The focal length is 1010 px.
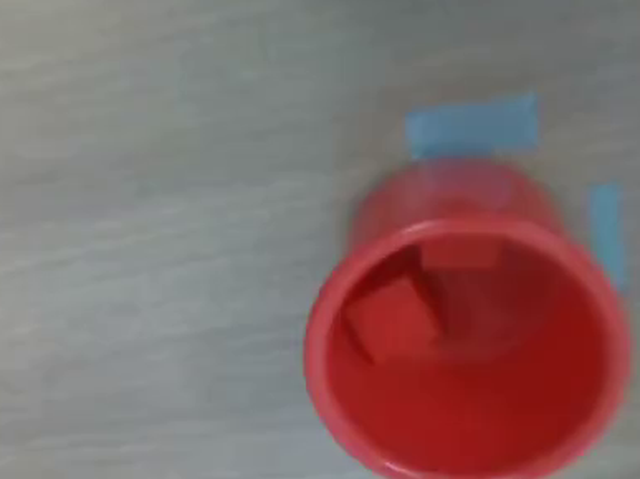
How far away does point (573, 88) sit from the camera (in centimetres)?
33.1

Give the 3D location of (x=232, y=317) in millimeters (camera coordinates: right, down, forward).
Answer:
(-33, 29, 380)

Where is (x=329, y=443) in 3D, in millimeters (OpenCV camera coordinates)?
(4, 80, 402)

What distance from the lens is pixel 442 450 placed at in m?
0.327

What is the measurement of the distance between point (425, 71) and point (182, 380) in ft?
0.505

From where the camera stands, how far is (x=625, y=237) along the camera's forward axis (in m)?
0.354

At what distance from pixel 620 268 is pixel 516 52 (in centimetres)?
8.9

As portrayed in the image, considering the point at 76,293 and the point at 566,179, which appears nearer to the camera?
the point at 566,179

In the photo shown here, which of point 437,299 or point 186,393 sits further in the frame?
point 186,393

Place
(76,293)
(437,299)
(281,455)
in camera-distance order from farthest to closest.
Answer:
1. (281,455)
2. (76,293)
3. (437,299)

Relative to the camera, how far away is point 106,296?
380 mm

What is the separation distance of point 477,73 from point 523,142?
0.097ft

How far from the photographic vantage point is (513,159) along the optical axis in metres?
0.343

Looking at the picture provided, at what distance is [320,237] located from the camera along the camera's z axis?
36.2 cm

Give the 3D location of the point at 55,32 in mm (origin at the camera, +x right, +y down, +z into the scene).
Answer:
(-88, -69, 335)

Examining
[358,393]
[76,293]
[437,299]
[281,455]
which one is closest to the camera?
[358,393]

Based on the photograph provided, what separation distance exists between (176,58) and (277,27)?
0.118 feet

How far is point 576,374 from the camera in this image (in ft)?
1.050

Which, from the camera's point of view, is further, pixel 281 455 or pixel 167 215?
pixel 281 455

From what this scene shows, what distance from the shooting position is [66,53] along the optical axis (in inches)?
13.32

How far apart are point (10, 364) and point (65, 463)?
4.9 centimetres

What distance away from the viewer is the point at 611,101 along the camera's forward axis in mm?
332

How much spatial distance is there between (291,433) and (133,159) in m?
0.127
